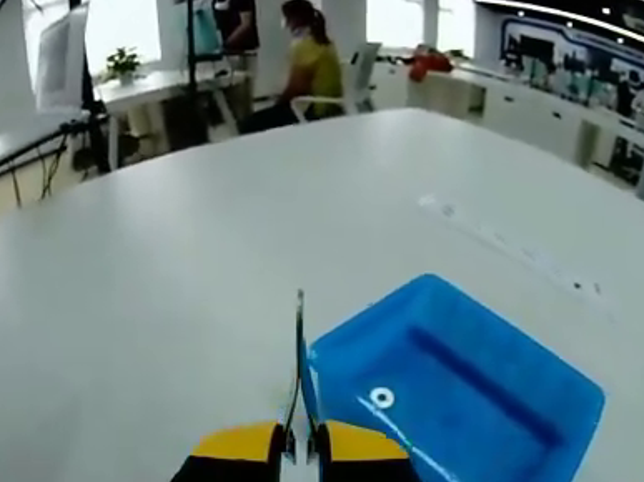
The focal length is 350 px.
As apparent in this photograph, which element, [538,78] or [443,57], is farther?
[538,78]

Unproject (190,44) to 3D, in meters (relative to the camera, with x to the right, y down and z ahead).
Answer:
(-0.624, -0.976, 1.442)

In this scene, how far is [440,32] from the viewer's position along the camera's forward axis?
17.268ft

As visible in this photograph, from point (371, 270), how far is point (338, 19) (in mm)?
4517

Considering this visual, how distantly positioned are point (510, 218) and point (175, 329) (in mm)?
450

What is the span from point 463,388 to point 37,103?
1.049m

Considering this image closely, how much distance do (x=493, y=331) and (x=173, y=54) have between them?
450.4cm

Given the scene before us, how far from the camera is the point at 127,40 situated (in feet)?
10.298

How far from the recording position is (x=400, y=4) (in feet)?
15.642

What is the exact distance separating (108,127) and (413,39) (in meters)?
5.369

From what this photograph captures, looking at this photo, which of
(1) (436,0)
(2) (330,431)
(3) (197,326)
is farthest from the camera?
(1) (436,0)

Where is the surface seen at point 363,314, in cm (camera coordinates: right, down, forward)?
(2.7, 4.8, 22.5)

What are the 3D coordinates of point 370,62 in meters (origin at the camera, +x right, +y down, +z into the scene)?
(0.292, -1.034, 1.838)

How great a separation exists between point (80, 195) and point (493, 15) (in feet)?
22.647

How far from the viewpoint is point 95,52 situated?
2.949 m

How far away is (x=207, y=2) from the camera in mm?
1383

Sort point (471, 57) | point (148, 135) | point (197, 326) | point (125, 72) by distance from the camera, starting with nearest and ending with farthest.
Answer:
point (197, 326) < point (125, 72) < point (148, 135) < point (471, 57)

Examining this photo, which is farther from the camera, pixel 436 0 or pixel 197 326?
pixel 436 0

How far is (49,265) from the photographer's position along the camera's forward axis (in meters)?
0.337

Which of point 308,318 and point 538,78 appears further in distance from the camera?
point 538,78

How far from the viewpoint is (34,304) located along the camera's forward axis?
0.279 m

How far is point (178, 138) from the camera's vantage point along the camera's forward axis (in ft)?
8.409

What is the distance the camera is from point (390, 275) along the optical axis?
0.344 metres
